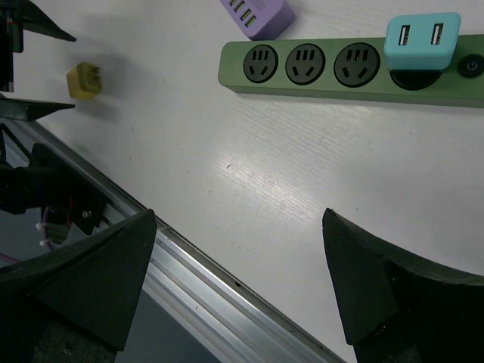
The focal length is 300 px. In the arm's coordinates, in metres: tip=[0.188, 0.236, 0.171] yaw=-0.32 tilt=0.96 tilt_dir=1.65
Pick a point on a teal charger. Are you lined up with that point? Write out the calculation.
Teal charger: pixel (420, 41)
Spot straight below the gripper: (324, 195)
Gap right in the picture ≈ 0.081 m
Gap up in the picture ≈ 0.105 m
Picture right, in the arm's axes = (cos(yaw), sin(yaw)) = (cos(-0.32), sin(-0.32)) = (0.949, -0.315)
Picture up, in the arm's axes = (-sin(yaw), cos(yaw)) = (0.315, 0.949)
Move = gap right × picture right + gap up × picture up = 0.081 × (0.949, -0.315) + 0.105 × (0.315, 0.949) = (0.110, 0.074) m
Target = tip + move = (0.188, 0.236) + (0.110, 0.074) = (0.298, 0.310) m
Distance to move = √(0.110² + 0.074²) = 0.133 m
Lined up (within 0.02 m)? 0.133 ≥ 0.02, so no
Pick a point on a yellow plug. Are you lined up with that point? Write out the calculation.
Yellow plug: pixel (85, 85)
Spot straight below the gripper: (324, 195)
Gap right in the picture ≈ -0.332 m
Gap up in the picture ≈ 0.149 m
Picture right, in the arm's axes = (cos(yaw), sin(yaw)) = (cos(-0.32), sin(-0.32)) = (0.949, -0.315)
Picture up, in the arm's axes = (-sin(yaw), cos(yaw)) = (0.315, 0.949)
Move = gap right × picture right + gap up × picture up = -0.332 × (0.949, -0.315) + 0.149 × (0.315, 0.949) = (-0.268, 0.246) m
Target = tip + move = (0.188, 0.236) + (-0.268, 0.246) = (-0.080, 0.482) m
Distance to move = √((-0.268)² + 0.246²) = 0.364 m
Lined up (within 0.02 m)? 0.364 ≥ 0.02, so no
